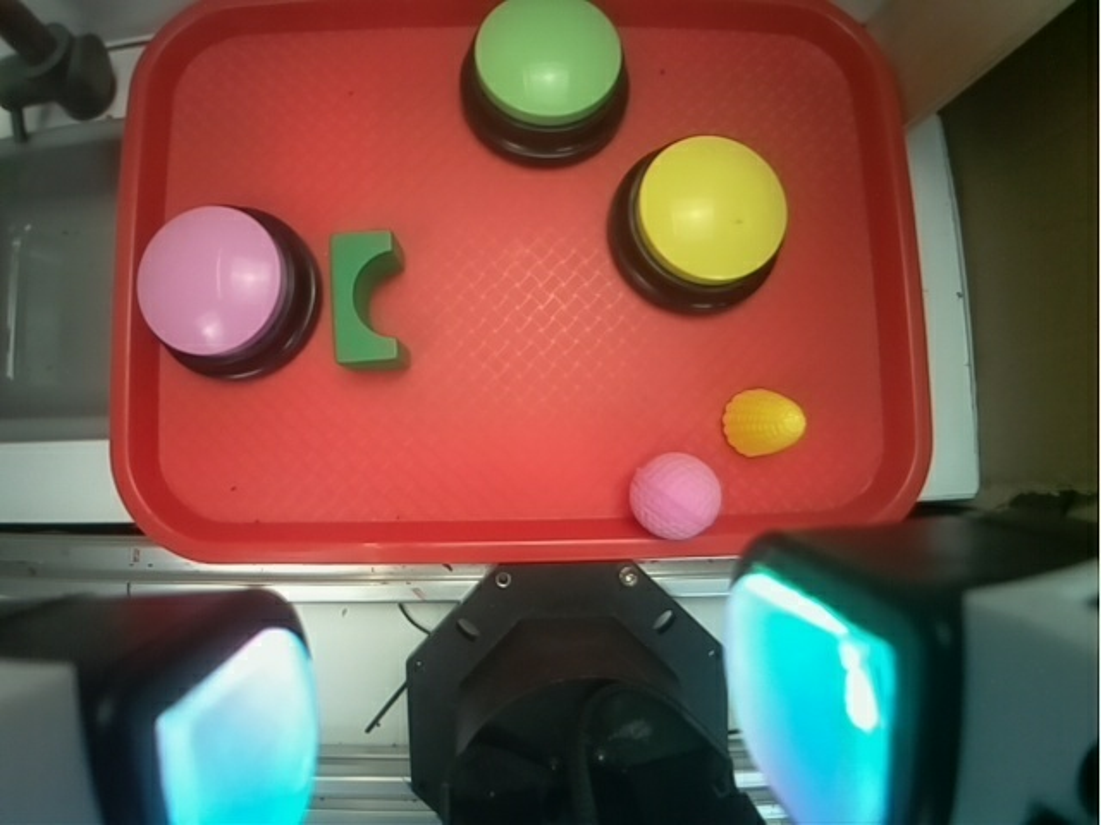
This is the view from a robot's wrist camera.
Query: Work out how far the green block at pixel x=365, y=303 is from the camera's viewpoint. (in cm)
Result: roughly 27 cm
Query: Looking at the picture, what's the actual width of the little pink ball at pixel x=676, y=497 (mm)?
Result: roughly 41 mm
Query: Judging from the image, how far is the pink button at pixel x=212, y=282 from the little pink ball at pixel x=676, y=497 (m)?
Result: roughly 0.23 m
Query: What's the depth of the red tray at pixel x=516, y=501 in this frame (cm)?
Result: roughly 28 cm
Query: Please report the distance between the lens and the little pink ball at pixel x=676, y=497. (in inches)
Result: roughly 10 in
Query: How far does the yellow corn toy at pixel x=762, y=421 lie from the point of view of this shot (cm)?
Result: roughly 25 cm
